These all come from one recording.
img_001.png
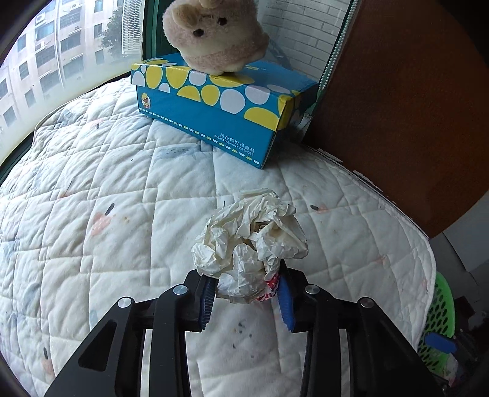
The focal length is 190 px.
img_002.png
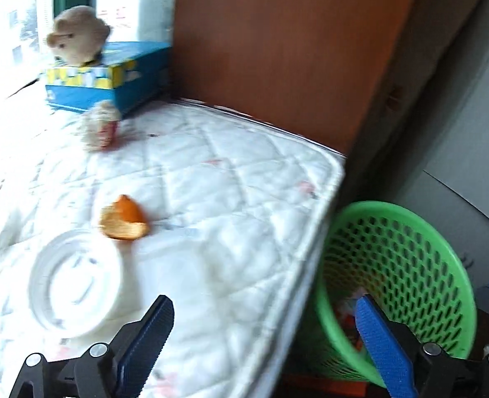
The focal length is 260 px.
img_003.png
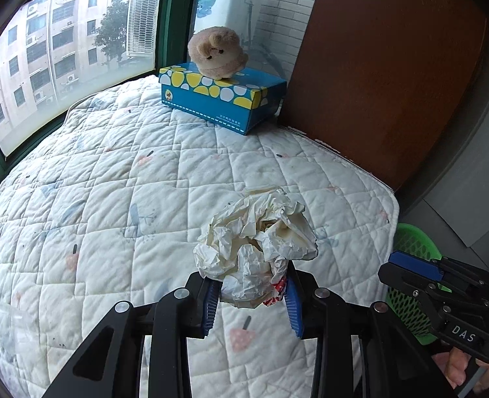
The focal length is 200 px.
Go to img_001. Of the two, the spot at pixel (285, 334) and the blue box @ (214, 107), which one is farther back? The blue box @ (214, 107) is deeper.
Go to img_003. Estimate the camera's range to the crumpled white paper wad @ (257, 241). 3.6 inches, roughly.
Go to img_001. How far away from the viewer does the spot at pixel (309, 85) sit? Somewhere near 7.3 inches.
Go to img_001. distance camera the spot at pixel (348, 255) Roughly 6.5 inches.
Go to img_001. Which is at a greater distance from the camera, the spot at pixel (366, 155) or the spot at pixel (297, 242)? The spot at pixel (366, 155) lies farther out.
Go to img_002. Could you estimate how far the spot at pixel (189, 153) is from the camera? The spot at pixel (189, 153) sits about 11.7 inches away.
